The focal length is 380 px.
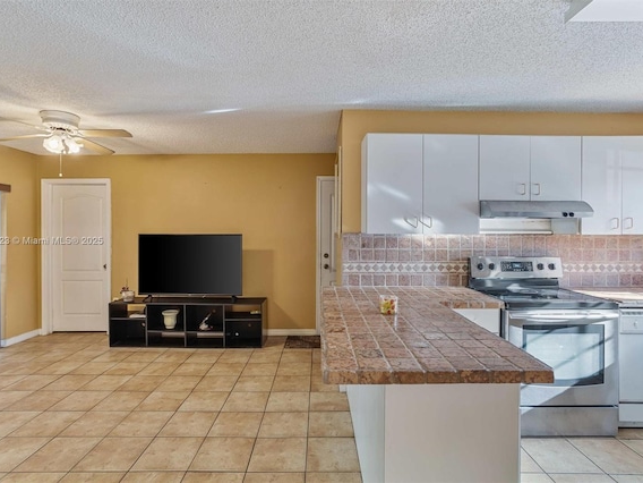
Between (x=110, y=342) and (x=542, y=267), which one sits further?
(x=110, y=342)

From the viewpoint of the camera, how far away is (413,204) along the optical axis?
2932 millimetres

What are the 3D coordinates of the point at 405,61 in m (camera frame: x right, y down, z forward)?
(0.51, -1.08, 2.31)

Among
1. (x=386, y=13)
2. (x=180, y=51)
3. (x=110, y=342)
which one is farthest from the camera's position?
(x=110, y=342)

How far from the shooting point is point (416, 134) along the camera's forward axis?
9.64ft

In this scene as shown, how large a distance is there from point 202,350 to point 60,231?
2587 mm

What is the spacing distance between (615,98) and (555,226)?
103 cm

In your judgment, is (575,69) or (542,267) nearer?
(575,69)

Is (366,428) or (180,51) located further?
(180,51)

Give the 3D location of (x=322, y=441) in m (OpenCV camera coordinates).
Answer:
(0.00, 1.28, 2.46)

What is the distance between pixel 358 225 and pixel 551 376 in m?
2.15

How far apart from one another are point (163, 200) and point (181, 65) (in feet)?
9.62

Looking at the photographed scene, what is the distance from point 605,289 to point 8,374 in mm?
5327

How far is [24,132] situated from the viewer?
3862 millimetres

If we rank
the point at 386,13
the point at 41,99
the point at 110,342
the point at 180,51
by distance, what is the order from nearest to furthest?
the point at 386,13
the point at 180,51
the point at 41,99
the point at 110,342

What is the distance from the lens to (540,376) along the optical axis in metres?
1.12

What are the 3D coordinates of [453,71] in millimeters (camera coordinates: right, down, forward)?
(845, -1085, 2458)

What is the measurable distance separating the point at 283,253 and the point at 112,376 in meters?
2.30

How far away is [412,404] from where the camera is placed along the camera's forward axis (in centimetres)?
126

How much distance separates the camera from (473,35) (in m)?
2.02

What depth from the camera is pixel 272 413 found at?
9.36 feet

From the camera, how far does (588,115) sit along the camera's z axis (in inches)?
127

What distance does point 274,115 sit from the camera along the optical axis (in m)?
3.34
